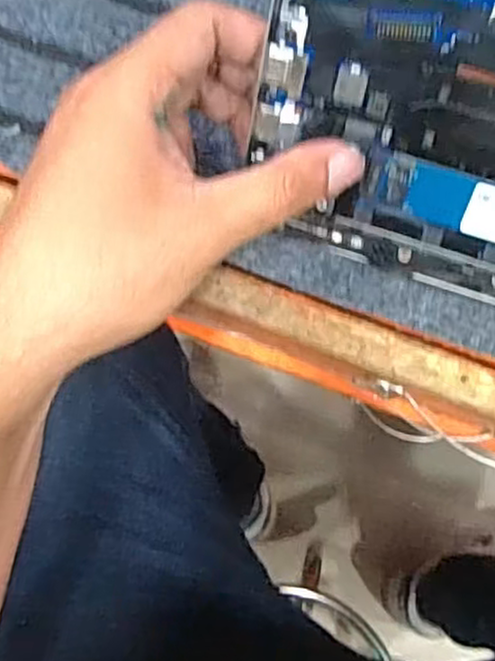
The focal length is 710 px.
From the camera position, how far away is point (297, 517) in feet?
3.43

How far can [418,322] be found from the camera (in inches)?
11.23

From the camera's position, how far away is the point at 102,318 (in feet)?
0.72

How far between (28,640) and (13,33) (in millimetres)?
384

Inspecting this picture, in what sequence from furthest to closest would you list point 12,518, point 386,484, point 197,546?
point 386,484 > point 197,546 > point 12,518

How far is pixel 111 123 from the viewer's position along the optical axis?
209mm

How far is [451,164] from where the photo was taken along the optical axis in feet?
0.79

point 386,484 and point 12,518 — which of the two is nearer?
point 12,518

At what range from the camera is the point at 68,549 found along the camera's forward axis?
0.52 metres

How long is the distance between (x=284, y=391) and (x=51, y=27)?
77.3cm

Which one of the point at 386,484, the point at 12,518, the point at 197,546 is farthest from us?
the point at 386,484

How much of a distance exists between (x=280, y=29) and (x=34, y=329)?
0.407 feet

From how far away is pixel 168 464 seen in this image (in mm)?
550

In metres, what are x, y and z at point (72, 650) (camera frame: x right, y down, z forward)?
(-0.109, 0.199, 0.502)

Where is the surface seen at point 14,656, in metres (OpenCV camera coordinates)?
(-0.147, 0.204, 0.510)

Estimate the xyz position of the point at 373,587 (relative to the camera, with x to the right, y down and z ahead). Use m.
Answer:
(0.173, 0.339, 1.021)

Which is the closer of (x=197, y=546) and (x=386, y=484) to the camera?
(x=197, y=546)

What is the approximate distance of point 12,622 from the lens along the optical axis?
1.703 ft

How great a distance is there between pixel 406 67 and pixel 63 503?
1.334 feet

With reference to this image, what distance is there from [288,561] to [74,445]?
0.59m

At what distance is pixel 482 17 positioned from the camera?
0.20 metres

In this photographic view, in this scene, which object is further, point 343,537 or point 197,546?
point 343,537
